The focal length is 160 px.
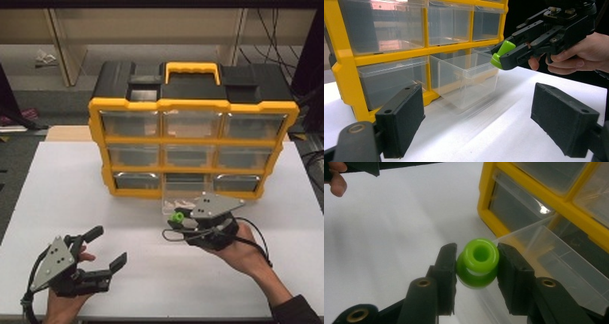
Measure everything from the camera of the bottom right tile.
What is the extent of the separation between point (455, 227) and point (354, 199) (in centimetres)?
21.0

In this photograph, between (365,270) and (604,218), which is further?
(365,270)

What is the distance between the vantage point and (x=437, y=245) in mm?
272

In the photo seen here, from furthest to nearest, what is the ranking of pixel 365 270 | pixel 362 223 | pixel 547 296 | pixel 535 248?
1. pixel 362 223
2. pixel 365 270
3. pixel 535 248
4. pixel 547 296

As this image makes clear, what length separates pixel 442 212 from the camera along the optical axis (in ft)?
1.083

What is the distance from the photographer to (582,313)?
2.10 inches

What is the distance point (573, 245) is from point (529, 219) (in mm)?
66

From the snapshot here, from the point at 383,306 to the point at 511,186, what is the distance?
236 mm

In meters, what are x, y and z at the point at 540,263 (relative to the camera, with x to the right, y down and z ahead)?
(0.094, 0.027, 0.207)

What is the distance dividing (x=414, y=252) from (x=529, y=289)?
21.6cm

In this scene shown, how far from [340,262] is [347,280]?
0.116ft

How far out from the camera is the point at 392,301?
204 mm

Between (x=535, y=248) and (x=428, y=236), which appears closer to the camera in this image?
(x=535, y=248)

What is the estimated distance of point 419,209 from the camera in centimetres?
32.8

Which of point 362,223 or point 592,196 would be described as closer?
point 592,196

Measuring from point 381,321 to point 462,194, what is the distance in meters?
0.353

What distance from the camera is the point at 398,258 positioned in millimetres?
246

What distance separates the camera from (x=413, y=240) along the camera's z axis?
274 millimetres

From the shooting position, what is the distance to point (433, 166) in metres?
0.450

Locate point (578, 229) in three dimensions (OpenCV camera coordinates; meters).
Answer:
(0.126, -0.015, 0.187)

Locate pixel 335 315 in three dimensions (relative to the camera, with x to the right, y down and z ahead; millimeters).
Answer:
(-153, 84, 184)

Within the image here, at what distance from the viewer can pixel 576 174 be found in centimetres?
17.3

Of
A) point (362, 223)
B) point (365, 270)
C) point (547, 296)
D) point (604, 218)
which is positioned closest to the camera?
point (547, 296)
